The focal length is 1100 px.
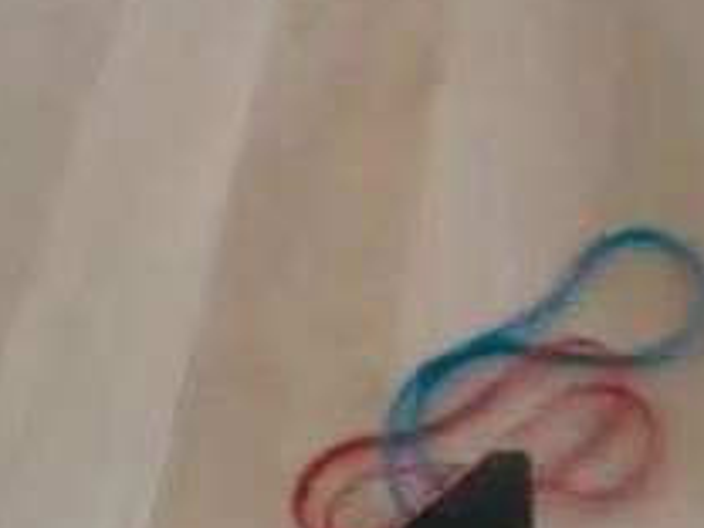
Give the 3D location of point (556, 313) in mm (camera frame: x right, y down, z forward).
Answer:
(46, 11, 241)

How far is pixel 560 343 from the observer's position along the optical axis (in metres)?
0.236

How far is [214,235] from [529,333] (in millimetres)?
83

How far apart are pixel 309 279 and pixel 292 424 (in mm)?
37

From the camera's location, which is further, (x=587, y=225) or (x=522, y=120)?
(x=522, y=120)

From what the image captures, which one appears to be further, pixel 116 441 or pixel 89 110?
pixel 89 110

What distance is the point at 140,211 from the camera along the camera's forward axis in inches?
11.25

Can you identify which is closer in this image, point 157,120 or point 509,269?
point 509,269

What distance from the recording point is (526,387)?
0.233 meters

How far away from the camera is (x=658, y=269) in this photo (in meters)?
0.240

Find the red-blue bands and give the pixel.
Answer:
(499, 411)

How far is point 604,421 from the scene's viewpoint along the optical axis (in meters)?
0.224

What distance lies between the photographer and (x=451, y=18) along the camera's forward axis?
296mm

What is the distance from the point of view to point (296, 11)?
1.018 feet

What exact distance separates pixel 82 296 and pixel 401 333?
0.079m

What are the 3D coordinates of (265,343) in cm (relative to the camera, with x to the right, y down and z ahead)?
(-1.8, 1.8, 25.5)

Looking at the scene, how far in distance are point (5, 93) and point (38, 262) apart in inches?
2.36

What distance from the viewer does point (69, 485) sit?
24.8 centimetres
